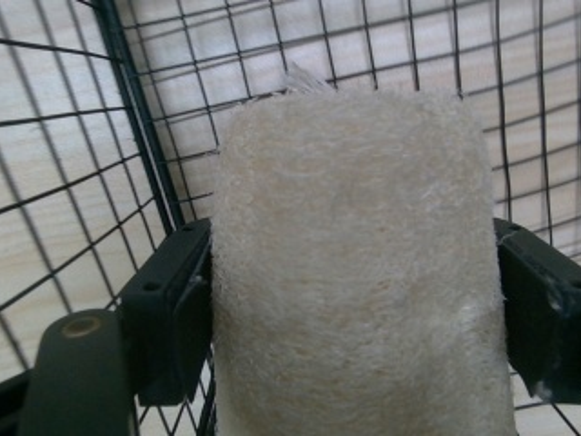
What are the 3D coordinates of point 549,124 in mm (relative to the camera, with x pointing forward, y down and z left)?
(123, -30, -84)

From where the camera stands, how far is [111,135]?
12.6 cm

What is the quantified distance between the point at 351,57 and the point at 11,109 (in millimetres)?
106

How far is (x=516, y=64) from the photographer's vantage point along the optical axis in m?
0.12

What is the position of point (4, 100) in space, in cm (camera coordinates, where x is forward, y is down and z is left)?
(12.4, -3.6, 8.7)

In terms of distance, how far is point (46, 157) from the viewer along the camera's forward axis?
0.424 ft

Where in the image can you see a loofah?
[358,273]

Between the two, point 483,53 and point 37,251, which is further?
point 37,251

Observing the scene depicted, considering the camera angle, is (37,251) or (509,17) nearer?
(509,17)

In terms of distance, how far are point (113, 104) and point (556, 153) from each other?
143mm

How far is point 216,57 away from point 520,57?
93mm

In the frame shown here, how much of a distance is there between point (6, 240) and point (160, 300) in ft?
0.35

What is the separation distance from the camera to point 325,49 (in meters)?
0.12

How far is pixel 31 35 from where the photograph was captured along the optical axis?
118 mm

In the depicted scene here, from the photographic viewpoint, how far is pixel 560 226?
0.13 metres

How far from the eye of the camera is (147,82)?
0.395ft

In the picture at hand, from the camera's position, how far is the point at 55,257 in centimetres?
14.0
